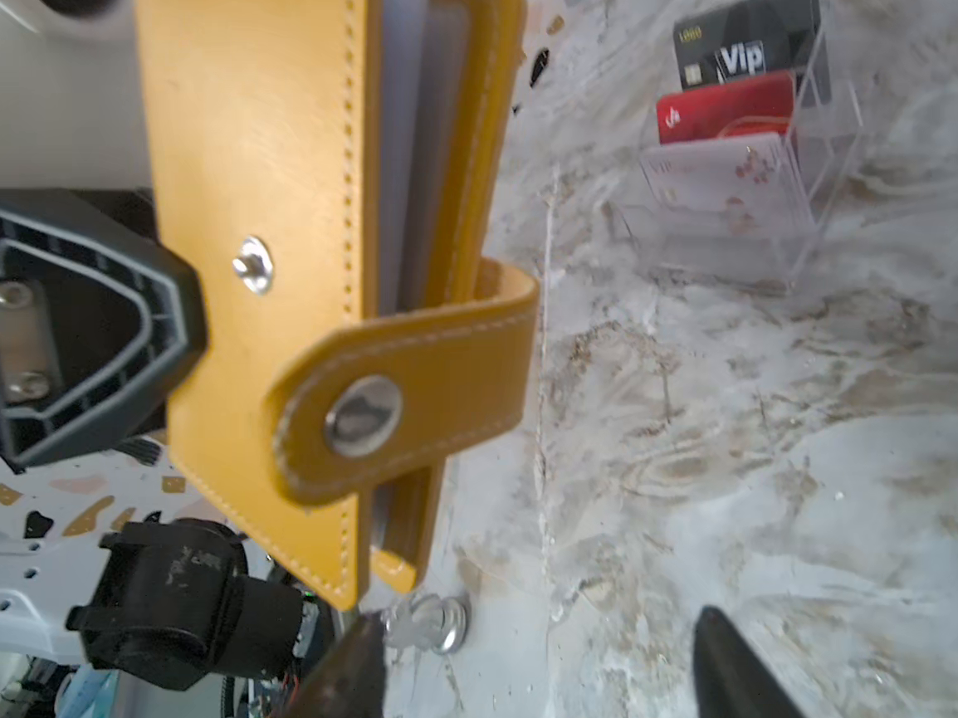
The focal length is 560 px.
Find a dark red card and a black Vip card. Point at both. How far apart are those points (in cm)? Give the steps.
Dark red card: pixel (746, 105), depth ≈ 28.6 cm
Black Vip card: pixel (752, 36), depth ≈ 29.2 cm
Offset in the image plane ≈ 3.7 cm
Depth offset = 29.2 − 28.6 = 0.6 cm
Straight-line distance = √(offset in the image plane² + depth offset²) = √(3.7² + 0.6²) = 3.7 cm
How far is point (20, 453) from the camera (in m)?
0.139
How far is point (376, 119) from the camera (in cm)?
7.6
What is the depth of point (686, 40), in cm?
32.4
